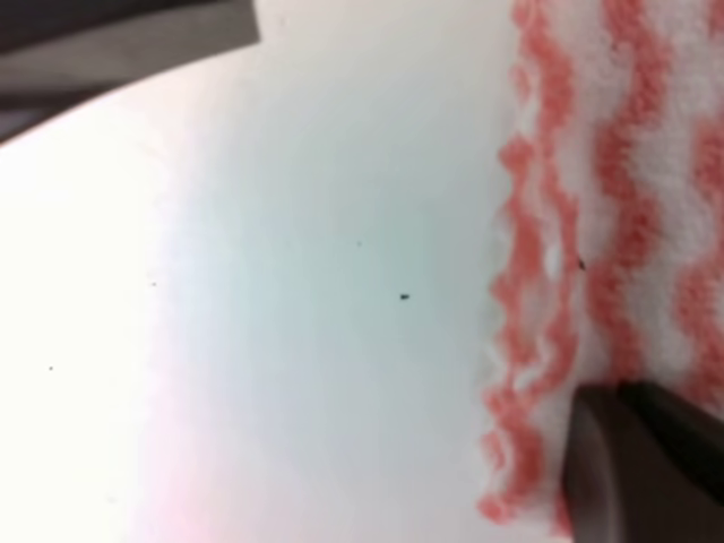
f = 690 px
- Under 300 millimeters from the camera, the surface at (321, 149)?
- yes
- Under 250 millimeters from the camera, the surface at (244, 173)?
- yes
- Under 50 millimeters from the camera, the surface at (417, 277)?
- no
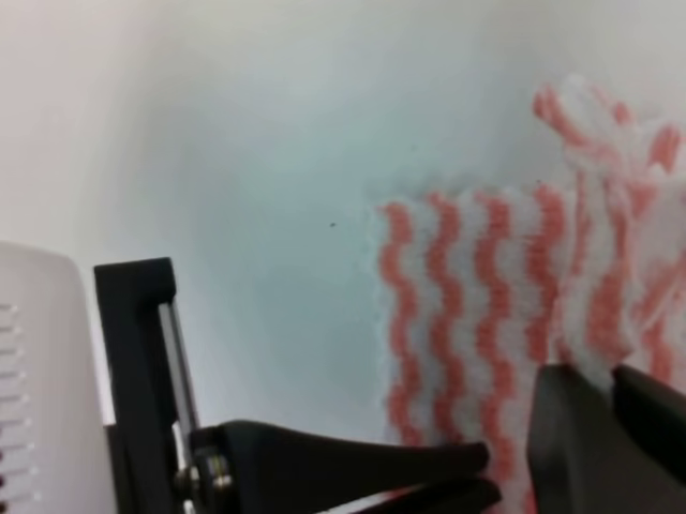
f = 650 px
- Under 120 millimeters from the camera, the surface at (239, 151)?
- no
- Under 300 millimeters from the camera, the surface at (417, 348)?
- yes
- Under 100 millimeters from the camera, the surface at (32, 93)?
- no
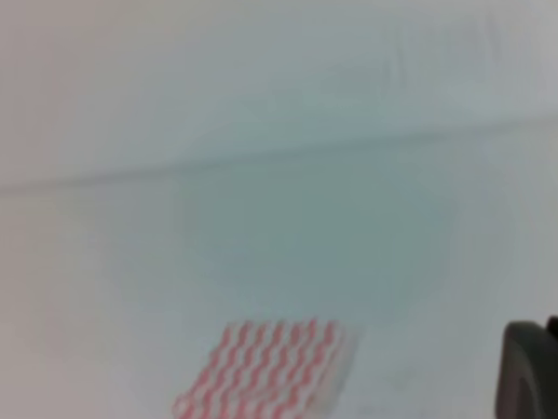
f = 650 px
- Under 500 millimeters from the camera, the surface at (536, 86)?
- no
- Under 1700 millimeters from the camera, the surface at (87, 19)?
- yes
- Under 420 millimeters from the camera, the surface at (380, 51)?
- no
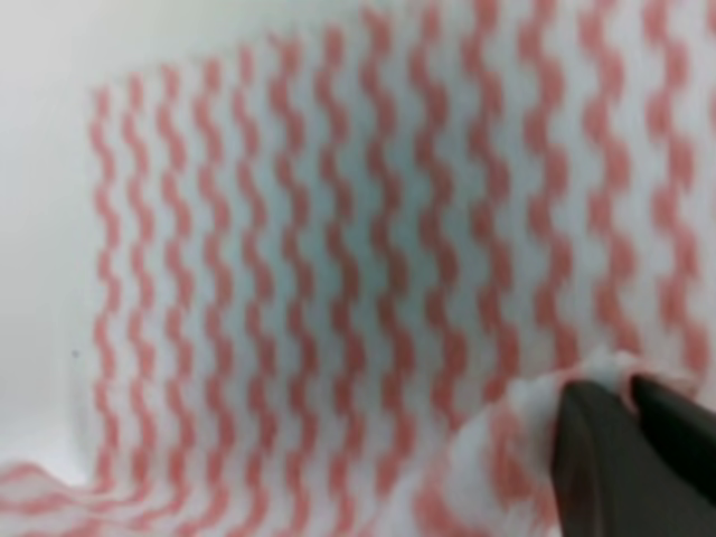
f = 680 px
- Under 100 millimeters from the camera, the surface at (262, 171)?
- no
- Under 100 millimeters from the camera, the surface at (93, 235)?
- no
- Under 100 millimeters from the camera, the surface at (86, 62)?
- no
